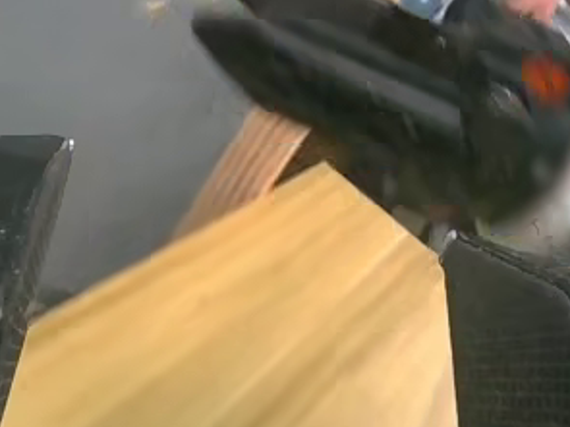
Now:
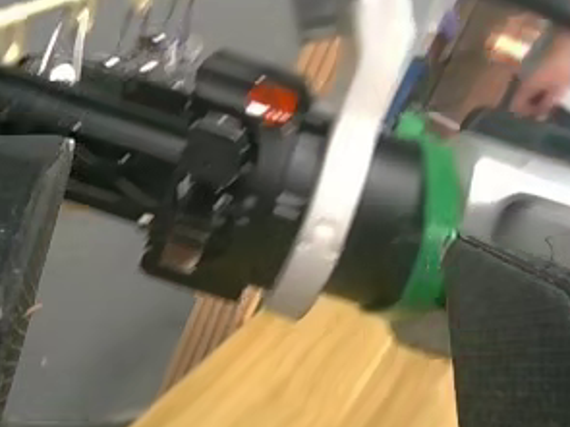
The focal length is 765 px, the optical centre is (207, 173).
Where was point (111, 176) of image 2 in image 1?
moved
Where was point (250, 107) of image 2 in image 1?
moved
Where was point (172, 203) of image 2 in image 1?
moved
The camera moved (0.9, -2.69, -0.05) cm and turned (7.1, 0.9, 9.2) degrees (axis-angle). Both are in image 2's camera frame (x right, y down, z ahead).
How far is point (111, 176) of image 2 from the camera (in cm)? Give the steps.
In image 1: it moved, so can't triangulate
Estimated depth ≈ 18.8 cm
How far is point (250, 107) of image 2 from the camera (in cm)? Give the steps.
In image 1: it moved, so can't triangulate
Estimated depth ≈ 18.9 cm
